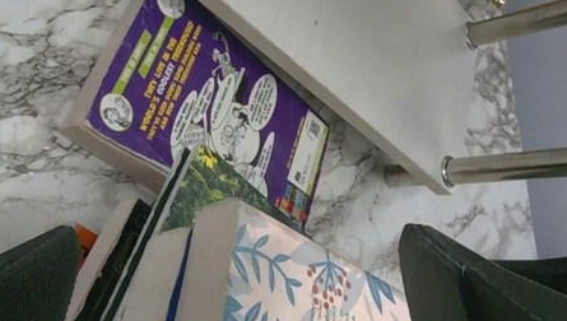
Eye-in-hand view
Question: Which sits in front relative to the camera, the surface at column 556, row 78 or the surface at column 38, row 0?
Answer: surface at column 38, row 0

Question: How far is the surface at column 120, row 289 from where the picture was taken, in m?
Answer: 0.213

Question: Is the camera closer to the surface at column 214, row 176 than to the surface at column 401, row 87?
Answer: Yes.

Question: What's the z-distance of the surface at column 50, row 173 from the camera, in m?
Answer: 0.322

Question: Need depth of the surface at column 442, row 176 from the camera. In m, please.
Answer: 0.522

